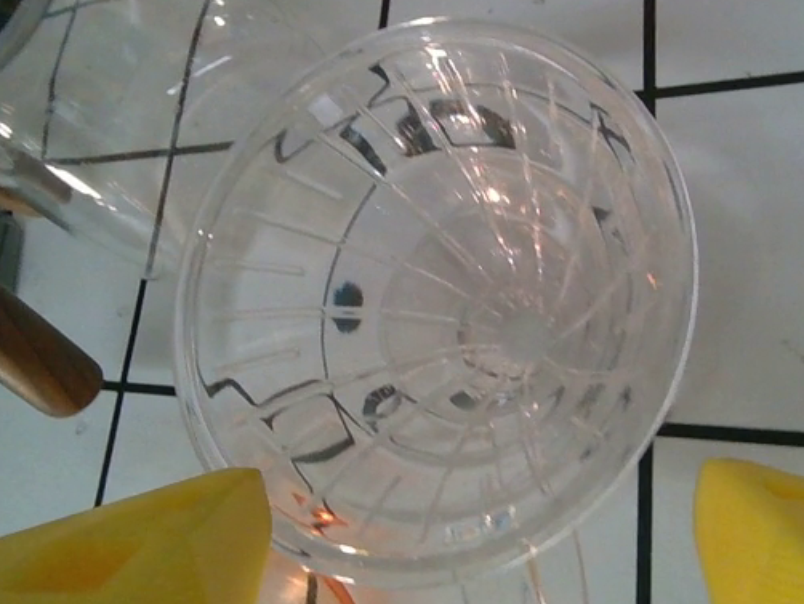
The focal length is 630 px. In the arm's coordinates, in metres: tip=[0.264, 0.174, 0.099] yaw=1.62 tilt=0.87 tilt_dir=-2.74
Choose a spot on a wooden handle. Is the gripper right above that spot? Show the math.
Wooden handle: at (0, 334)
Going straight down, the gripper lands at: (598, 490)
Offset right in the picture ≈ -0.153 m
Offset up in the picture ≈ 0.045 m
Picture right, in the arm's axes = (cos(yaw), sin(yaw)) = (cos(1.62), sin(1.62)) = (-0.049, 0.999)
Picture up, in the arm's axes = (-sin(yaw), cos(yaw)) = (-0.999, -0.049)
Move = offset right × picture right + offset up × picture up = -0.153 × (-0.049, 0.999) + 0.045 × (-0.999, -0.049) = (-0.037, -0.155) m
Goal = tip + move = (0.264, 0.174) + (-0.037, -0.155) = (0.227, 0.019) m
Distance to move = √((-0.037)² + (-0.155)²) = 0.159 m
Lined up (within 0.02 m)? 0.159 ≥ 0.02, so no
